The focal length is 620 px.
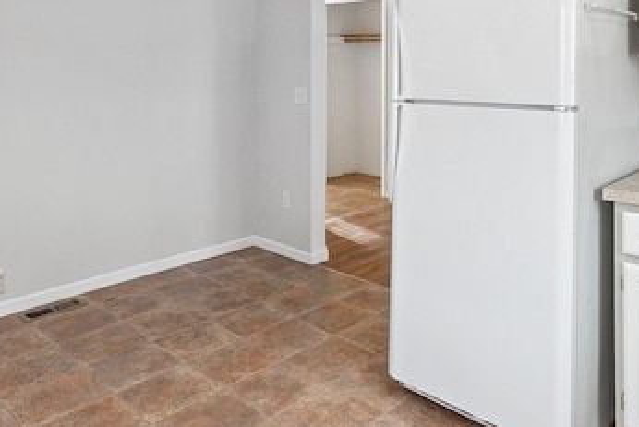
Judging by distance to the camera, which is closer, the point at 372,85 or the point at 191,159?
the point at 191,159

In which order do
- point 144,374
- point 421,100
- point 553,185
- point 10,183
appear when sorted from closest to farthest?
point 553,185 → point 421,100 → point 144,374 → point 10,183

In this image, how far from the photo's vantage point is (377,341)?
316 cm

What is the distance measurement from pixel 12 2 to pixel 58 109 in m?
0.62

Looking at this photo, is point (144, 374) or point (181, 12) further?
point (181, 12)

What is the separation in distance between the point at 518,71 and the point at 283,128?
266cm

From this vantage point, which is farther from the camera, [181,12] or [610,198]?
[181,12]

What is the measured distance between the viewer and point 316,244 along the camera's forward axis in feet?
14.5

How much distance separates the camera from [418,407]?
2.54 metres

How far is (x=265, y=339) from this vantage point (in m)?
3.26

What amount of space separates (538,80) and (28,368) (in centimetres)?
258

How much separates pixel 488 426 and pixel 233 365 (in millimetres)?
1254

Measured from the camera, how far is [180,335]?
11.0ft

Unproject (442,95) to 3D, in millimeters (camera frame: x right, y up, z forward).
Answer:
(457, 439, 2215)

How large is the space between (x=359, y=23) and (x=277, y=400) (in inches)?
240

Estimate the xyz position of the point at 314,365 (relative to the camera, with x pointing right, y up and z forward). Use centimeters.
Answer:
(-1, -69, 296)

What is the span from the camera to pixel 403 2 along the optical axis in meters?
2.29

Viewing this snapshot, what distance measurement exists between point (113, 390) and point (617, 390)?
2033 millimetres

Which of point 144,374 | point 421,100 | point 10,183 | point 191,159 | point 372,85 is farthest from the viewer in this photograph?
point 372,85

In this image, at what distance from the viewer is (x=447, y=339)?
2337 mm

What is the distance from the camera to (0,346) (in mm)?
3314

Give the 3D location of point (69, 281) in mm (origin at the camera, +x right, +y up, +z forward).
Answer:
(-1466, -390, 3949)

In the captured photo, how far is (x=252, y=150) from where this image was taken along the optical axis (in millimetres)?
4713
